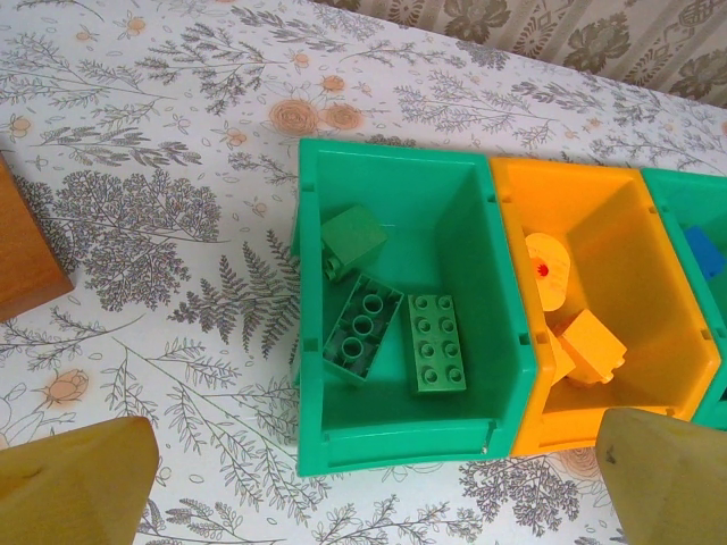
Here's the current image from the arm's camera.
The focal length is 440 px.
Input: I need the actual distance from the spot at pixel (691,130) to the spot at pixel (443,157), not the on-screen one. In centimetres, please. No need to be exact. Spell it out.
Output: thirty-eight centimetres
Input: Answer this for the image: the spot at pixel (15,156) closer to the camera than the spot at pixel (691,130)? Reply YES or NO.
Output: YES
Input: Where along the depth axis is the spot at pixel (24,253), counting from the camera (centimetres)? No need to be exact. Spell it out.
Output: twenty-five centimetres
Input: Estimate how far from the lens the spot at pixel (50,259) is. In centimetres, please. No need to be exact. Spell it out.
Output: twenty-six centimetres
Input: Not the pixel distance, the real one: how far is the spot at pixel (478,343) from the spot at pixel (50,259) (centimetres)? No need to be exact. Spell it out.
Output: twenty-six centimetres
Input: What is the depth value of the spot at pixel (452,91) (centimetres)? No need to be exact. Spell it out.
Output: forty-two centimetres
Input: Camera distance of the spot at pixel (478,343) (centimetres)? No need to be exact. Spell it out.
Output: twenty-seven centimetres
Input: Tell me how far into the scene the spot at pixel (443,157) sits, measured from the camera. In centimetres, please. No need to be exact. Spell it out.
Output: twenty-eight centimetres
